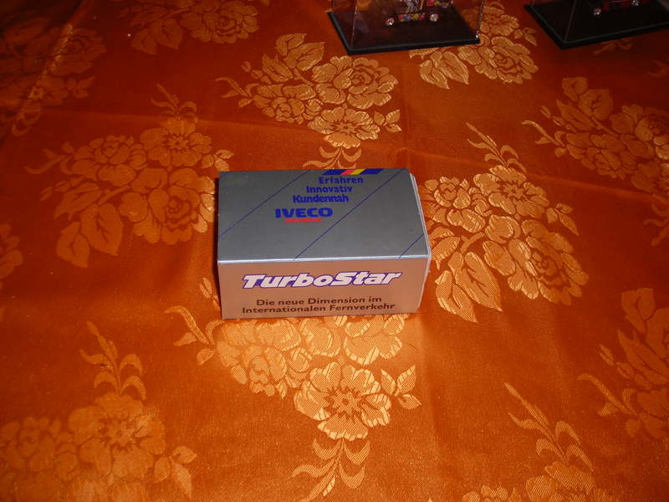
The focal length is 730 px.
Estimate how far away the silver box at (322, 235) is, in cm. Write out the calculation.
Endpoints: (214, 243), (430, 244)
Real size: about 10.1 cm
Apparent size = sqrt((430 - 214)^2 + (244 - 243)^2) = 216 px
Distance from the camera = focal length * real size / apparent size = 730 * 10.1 / 216 = 34.1 cm
